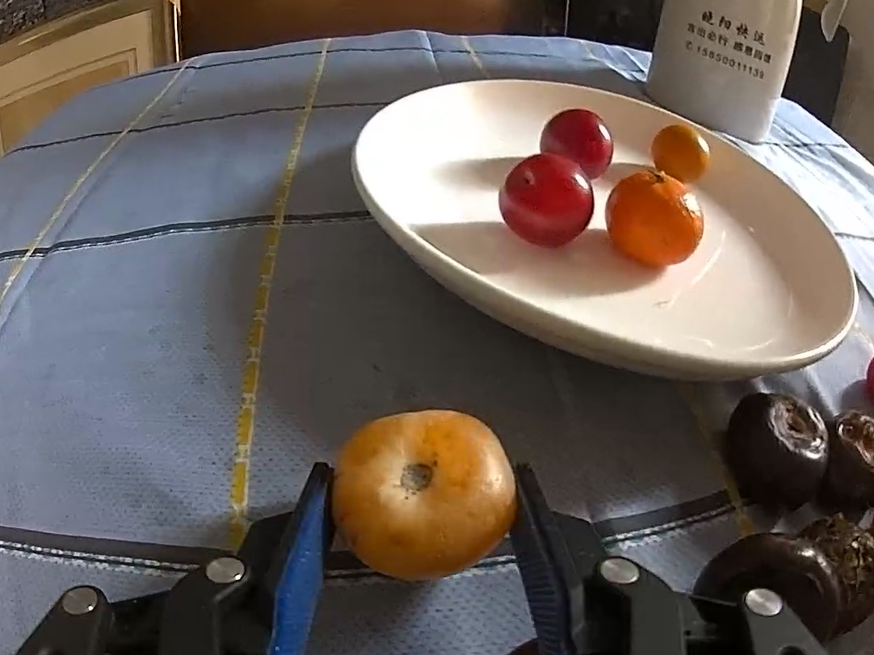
Query: What distance separates the white oval plate at x=751, y=325 from the camera (cm)? Leave out the unit.
Result: 18.3
Query: Estimate the camera's range to the white thermos jug at x=727, y=2. Use cm. Leave out the unit.
Result: 28.4
Query: Quick check: width of the large yellow-orange tangerine at x=424, y=494 (cm)? Leave out the unit.
Result: 4.1
Query: Tell me the distance between the camera and the small orange fruit at x=680, y=153. Use cm. Leave out the unit.
Result: 24.8
Query: In this image, which is closer: the mandarin at x=654, y=220 or the large yellow-orange tangerine at x=424, y=494?
Result: large yellow-orange tangerine
